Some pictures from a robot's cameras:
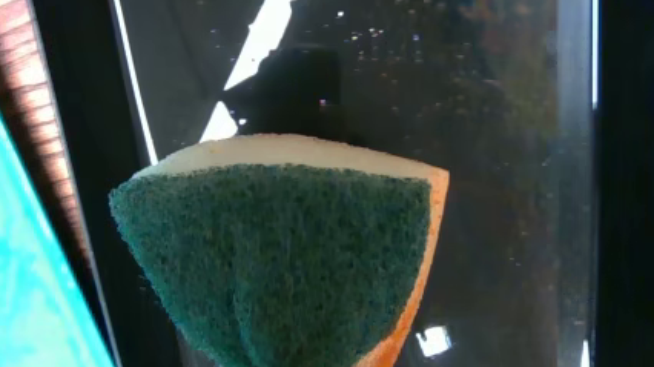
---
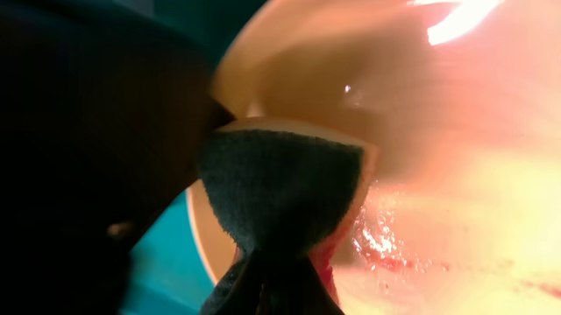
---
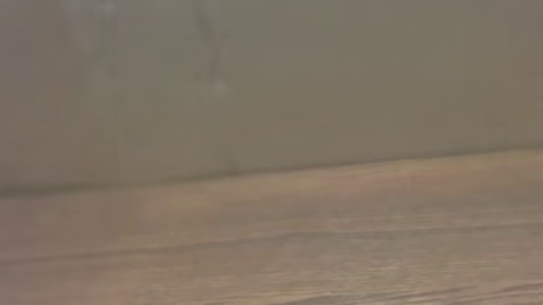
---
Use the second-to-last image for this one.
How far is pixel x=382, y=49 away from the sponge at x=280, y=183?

approximately 62 millimetres

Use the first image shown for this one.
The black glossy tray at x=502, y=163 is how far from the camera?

approximately 193 millimetres

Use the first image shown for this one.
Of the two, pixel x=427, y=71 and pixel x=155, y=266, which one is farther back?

pixel x=427, y=71

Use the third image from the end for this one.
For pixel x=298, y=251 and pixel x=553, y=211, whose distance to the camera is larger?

pixel x=553, y=211

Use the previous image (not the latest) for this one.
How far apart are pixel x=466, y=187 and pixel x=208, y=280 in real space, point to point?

approximately 140 millimetres

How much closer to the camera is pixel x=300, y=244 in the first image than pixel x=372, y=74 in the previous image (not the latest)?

21 millimetres

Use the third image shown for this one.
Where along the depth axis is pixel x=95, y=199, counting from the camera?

approximately 670 millimetres

